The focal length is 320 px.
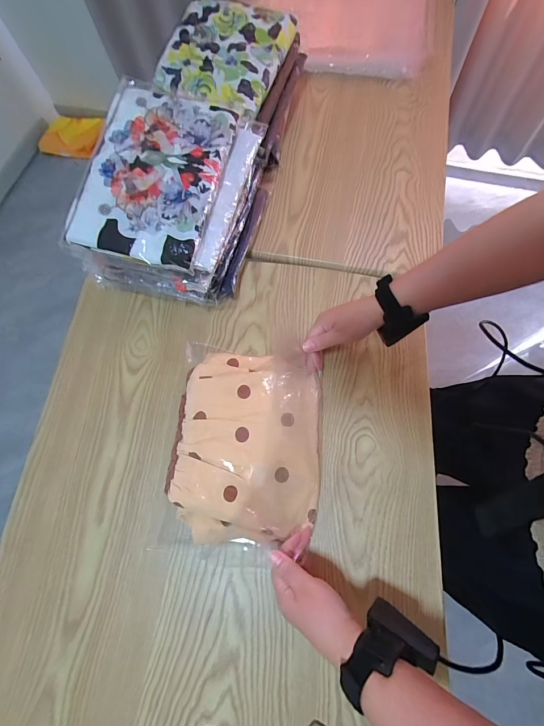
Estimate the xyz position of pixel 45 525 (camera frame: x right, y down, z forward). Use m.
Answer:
(-0.317, 0.228, 0.447)

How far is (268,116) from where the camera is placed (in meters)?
0.583

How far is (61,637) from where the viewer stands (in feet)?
1.322

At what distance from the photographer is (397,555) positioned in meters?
0.416

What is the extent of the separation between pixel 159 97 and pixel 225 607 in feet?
2.357

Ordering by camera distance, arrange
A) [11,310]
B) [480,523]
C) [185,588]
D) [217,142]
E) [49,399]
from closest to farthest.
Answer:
[480,523], [185,588], [217,142], [49,399], [11,310]

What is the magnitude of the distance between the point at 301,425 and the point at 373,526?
0.553ft

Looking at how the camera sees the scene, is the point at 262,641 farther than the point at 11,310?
No

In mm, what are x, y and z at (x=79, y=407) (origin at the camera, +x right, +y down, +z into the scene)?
(-301, 71, 500)

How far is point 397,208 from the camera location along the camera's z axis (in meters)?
0.591

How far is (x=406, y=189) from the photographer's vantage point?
1.995 ft

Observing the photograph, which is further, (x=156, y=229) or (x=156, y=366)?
(x=156, y=366)

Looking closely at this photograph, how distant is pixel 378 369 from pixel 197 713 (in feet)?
1.616

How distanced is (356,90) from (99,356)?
78.6 cm

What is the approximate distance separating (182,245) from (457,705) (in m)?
0.541

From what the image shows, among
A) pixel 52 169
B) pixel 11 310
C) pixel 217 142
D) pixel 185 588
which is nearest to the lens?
pixel 185 588

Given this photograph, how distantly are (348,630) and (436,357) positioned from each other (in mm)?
1164

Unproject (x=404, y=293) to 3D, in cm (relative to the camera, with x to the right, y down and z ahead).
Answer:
(16.3, -8.4, 38.9)

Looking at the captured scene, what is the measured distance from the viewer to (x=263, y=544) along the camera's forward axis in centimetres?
41.3

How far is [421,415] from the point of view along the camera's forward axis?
0.478 metres

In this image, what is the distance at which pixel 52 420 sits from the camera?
0.498 metres

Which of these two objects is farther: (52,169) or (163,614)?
(52,169)

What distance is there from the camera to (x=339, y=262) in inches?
22.31
